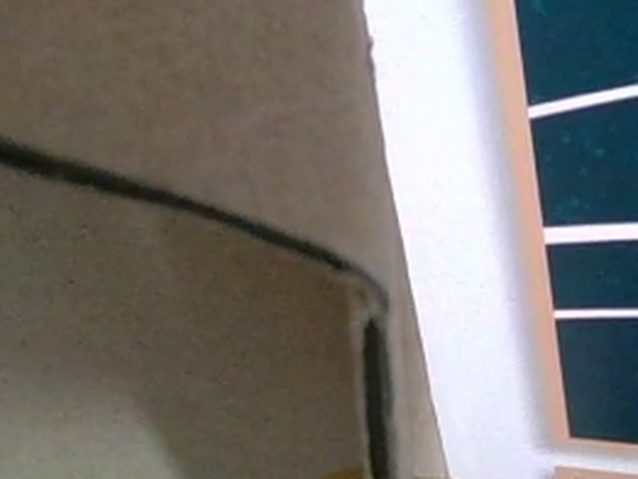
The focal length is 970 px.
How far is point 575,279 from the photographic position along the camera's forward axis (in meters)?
0.449

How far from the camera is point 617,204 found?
407 millimetres

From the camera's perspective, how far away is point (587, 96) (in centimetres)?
37.0

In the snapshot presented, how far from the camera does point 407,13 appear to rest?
364 mm

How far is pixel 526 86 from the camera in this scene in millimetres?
375

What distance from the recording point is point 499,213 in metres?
0.430

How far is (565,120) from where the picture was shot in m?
0.383

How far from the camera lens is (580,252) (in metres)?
0.434
